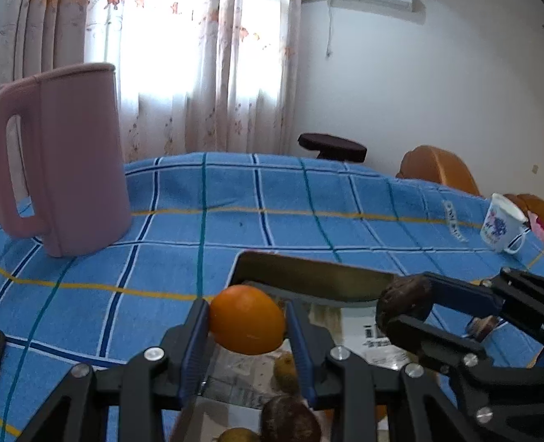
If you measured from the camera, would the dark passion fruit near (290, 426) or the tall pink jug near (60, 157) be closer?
the dark passion fruit

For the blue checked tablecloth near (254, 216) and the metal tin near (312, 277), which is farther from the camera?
the blue checked tablecloth

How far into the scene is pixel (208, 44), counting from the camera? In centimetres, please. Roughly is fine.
~105 cm

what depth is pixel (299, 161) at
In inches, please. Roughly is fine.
~16 in

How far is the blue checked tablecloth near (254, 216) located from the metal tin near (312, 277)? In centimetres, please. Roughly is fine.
~15 cm

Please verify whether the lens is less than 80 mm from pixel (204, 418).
no

